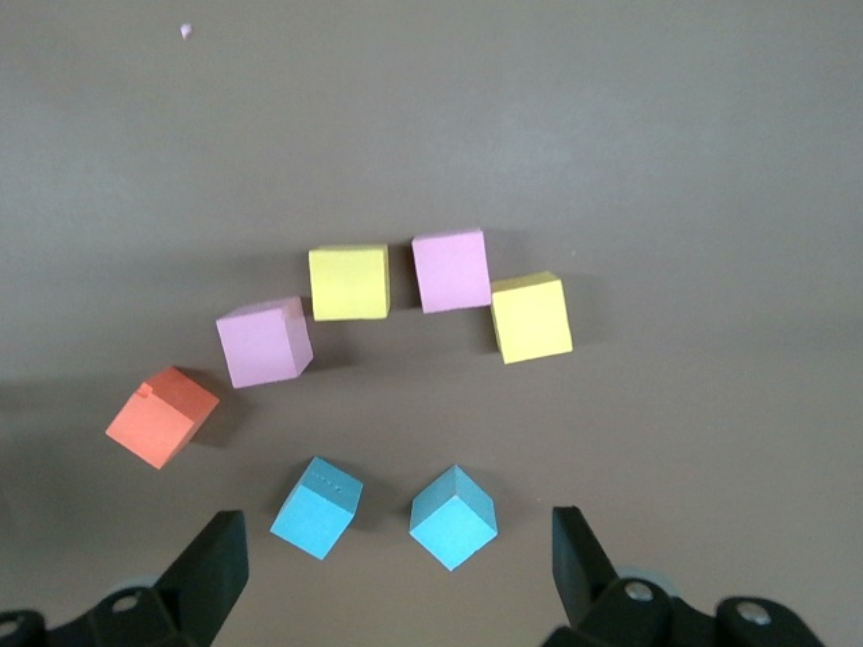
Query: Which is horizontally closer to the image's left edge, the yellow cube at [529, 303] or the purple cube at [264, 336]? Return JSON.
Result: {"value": "the purple cube"}
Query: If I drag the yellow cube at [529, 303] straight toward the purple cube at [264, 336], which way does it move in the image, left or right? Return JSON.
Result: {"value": "left"}
